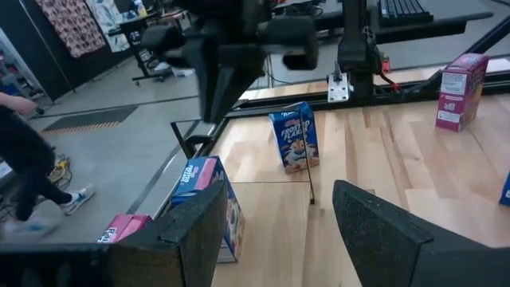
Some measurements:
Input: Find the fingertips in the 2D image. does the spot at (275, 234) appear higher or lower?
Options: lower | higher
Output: lower
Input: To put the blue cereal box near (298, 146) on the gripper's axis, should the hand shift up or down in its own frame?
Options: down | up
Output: down
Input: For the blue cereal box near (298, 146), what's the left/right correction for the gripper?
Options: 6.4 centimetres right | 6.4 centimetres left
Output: 6.4 centimetres right
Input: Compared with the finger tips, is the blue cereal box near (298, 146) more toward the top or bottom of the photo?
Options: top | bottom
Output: top
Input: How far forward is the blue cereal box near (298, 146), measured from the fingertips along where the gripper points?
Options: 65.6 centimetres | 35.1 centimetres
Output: 35.1 centimetres
